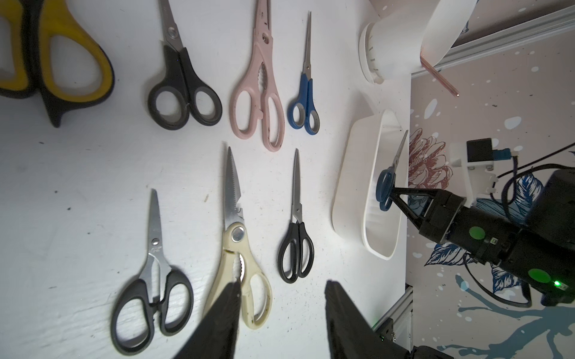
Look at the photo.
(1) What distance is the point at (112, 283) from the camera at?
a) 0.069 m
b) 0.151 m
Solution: b)
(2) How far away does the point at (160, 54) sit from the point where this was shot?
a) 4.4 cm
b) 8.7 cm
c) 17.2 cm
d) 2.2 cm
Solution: c)
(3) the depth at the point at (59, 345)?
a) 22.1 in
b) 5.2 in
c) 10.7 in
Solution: b)
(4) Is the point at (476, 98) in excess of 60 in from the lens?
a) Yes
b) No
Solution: b)
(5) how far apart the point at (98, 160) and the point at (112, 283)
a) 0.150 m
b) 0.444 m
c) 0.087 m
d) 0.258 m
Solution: c)
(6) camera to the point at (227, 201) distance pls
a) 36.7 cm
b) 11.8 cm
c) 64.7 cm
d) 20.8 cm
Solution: d)
